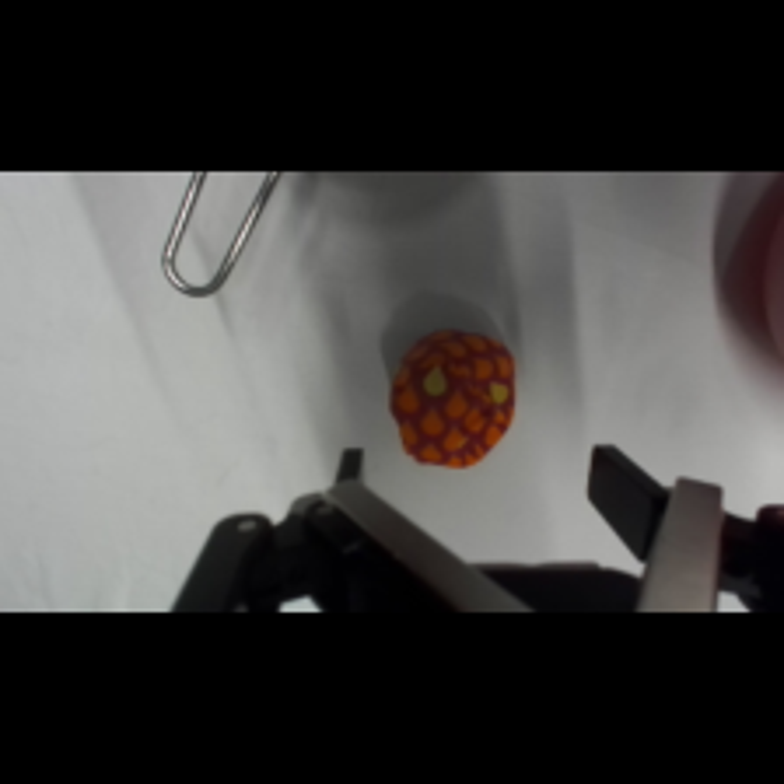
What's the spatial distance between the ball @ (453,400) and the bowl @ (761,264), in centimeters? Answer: 18 cm
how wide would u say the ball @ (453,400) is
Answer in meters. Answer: 0.06 m
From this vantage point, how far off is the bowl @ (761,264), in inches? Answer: 9 in
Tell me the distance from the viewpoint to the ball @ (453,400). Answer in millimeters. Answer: 192 mm
